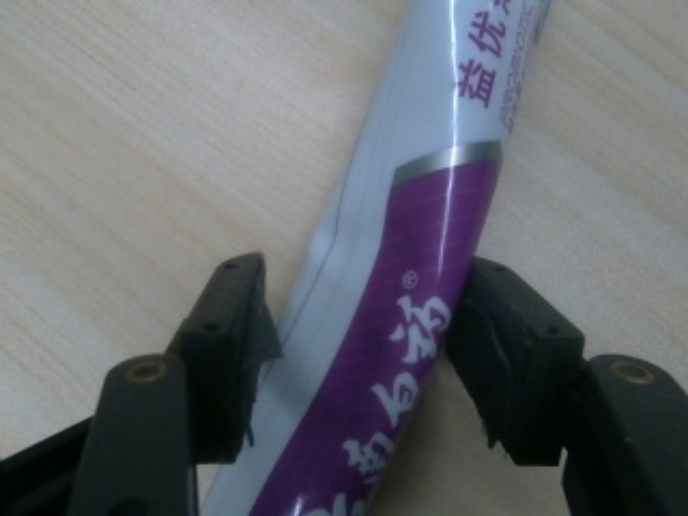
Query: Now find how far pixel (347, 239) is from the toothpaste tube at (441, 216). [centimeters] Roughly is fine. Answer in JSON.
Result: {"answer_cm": 2}
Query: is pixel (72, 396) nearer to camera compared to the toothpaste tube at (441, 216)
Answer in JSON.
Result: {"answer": false}
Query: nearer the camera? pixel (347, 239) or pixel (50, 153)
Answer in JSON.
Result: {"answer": "pixel (347, 239)"}
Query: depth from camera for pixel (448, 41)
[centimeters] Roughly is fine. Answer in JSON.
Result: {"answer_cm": 8}
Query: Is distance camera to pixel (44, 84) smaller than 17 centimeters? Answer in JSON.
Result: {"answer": true}
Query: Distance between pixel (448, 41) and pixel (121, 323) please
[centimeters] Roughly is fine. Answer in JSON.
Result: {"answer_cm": 10}
